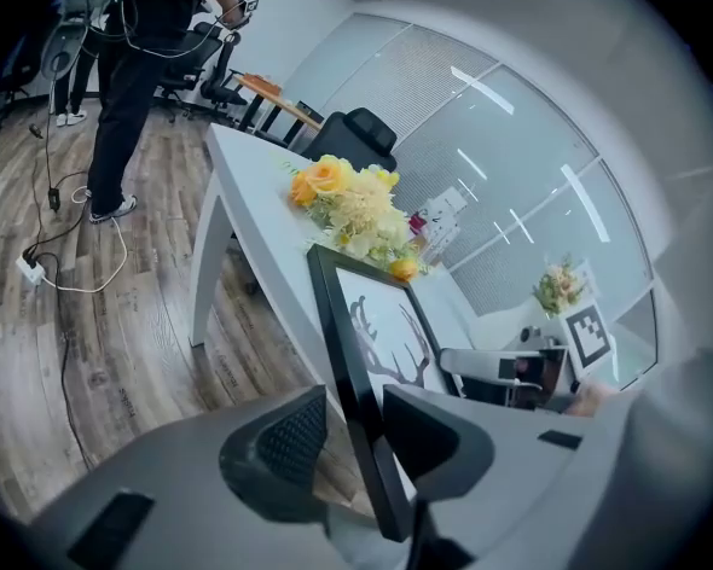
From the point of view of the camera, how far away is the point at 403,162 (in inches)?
53.93

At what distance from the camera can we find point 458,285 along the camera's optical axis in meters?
1.331

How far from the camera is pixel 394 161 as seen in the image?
105.5cm

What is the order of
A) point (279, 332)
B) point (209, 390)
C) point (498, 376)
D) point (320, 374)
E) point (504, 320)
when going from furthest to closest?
point (279, 332) > point (209, 390) > point (504, 320) > point (498, 376) > point (320, 374)

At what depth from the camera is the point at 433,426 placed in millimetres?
60

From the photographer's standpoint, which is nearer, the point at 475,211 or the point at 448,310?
the point at 448,310

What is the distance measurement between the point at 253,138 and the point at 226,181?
160 mm

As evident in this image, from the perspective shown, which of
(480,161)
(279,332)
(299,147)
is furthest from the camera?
(299,147)

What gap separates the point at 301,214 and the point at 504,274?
1.502 m

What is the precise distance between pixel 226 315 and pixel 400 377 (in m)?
0.844

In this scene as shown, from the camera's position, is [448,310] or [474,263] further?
[474,263]

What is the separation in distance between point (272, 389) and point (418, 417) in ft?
2.559

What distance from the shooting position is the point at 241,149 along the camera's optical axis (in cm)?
17.7

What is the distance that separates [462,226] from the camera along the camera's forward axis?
4.082 ft

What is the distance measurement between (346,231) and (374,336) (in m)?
0.114

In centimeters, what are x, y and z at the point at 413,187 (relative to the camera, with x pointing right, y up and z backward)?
(47.0, 80.3, -137.1)

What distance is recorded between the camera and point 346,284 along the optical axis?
142mm

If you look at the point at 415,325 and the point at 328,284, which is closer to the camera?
the point at 328,284

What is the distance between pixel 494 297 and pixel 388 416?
4.994ft

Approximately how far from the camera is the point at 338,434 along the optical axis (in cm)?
68.3

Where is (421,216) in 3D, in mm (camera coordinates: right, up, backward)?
(282, 301, -750)

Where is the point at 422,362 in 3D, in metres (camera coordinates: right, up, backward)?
(0.061, -0.071, -0.153)

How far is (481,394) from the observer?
14.6 cm
